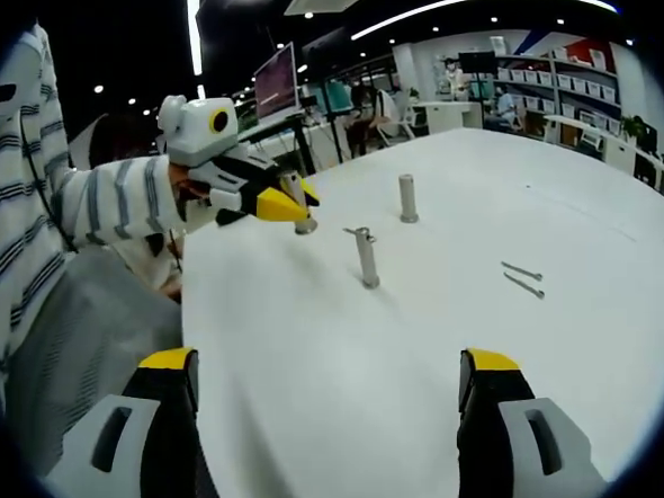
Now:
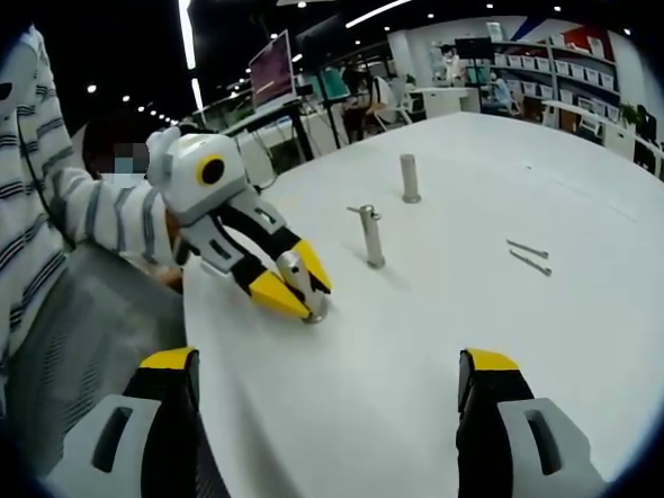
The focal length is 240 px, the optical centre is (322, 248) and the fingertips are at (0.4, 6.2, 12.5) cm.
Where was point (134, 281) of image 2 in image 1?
[134, 287]
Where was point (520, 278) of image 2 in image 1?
[513, 300]
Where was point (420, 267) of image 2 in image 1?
[414, 288]
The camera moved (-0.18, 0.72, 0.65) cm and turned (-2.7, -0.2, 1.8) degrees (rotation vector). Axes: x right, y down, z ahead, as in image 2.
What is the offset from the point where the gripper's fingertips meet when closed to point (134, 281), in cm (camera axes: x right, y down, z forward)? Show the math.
In image 1: (134, 287)
Lens distortion: too large to triangulate
Estimated depth ≈ 23.5 cm
Right of the camera ≈ -23.9 cm
Down from the camera ≈ 4.2 cm
From the fingertips = (right, down, depth) - fingertips = (-23.9, 4.2, 23.5) - (0.4, 6.2, 12.5) = (-24.3, -2.0, 11.0) cm
Between the fingers? no
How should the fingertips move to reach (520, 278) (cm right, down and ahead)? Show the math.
In image 1: (513, 300)
Lens distortion: too large to triangulate
Estimated depth ≈ 16.0 cm
Right of the camera ≈ 17.9 cm
Down from the camera ≈ 2.8 cm
From the fingertips = (right, down, depth) - fingertips = (17.9, 2.8, 16.0) - (0.4, 6.2, 12.5) = (17.5, -3.4, 3.5) cm
Between the fingers? no
